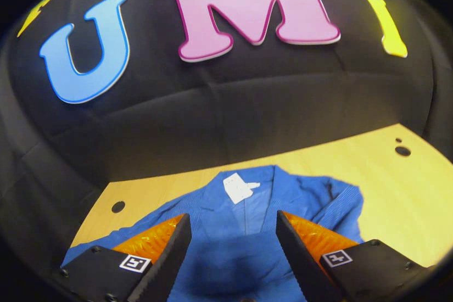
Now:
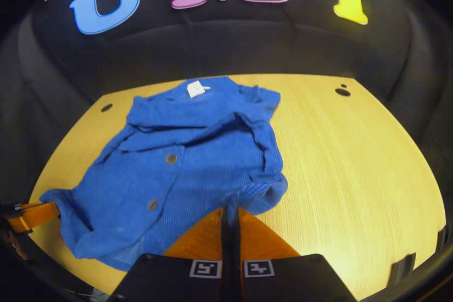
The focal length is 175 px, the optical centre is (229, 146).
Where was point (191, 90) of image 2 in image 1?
[232, 192]
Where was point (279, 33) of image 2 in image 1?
[331, 91]
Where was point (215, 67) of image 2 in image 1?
[254, 149]
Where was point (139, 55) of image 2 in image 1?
[146, 137]
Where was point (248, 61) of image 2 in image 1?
[297, 134]
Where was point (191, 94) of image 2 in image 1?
[235, 199]
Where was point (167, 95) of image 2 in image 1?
[200, 200]
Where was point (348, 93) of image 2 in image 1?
[408, 151]
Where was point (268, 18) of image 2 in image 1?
[318, 70]
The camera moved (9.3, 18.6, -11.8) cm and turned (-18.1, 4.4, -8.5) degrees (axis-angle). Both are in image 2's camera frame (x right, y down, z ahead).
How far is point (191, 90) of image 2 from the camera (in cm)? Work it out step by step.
In image 1: (232, 192)
Lens distortion: too large to triangulate
Depth by eye: about 51.7 cm
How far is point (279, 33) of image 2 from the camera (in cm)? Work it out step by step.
In image 1: (331, 91)
Lens distortion: too large to triangulate
Depth by eye: about 43.3 cm
